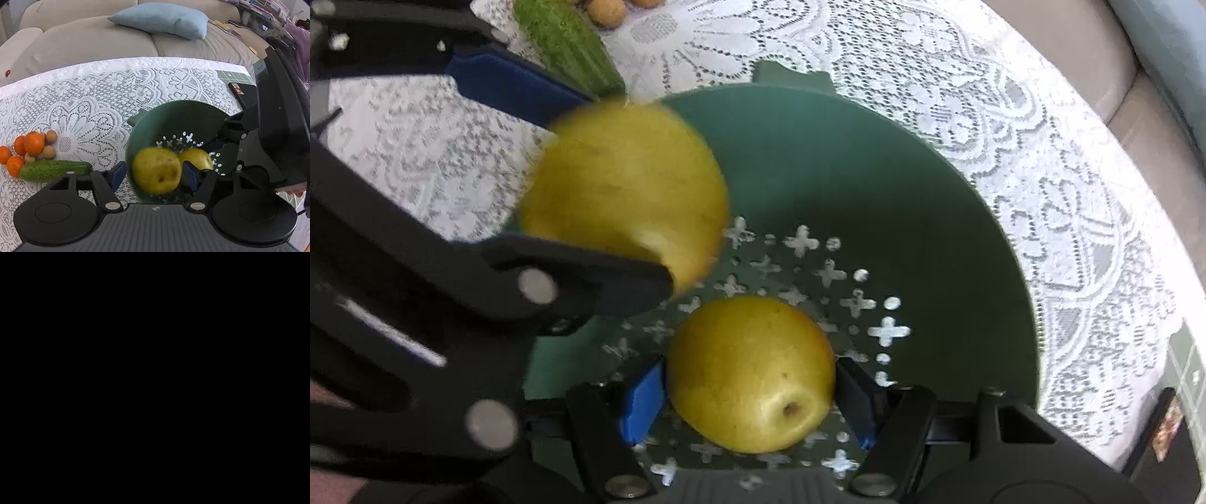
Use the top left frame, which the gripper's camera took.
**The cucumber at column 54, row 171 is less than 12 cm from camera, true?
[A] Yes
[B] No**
B

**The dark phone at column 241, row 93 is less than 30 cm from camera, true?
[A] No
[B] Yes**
A

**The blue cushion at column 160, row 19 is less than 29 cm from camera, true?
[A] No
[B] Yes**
A

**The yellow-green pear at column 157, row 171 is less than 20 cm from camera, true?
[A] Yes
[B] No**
A

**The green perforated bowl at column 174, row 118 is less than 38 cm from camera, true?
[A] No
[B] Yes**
B

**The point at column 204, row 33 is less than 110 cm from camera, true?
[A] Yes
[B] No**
A

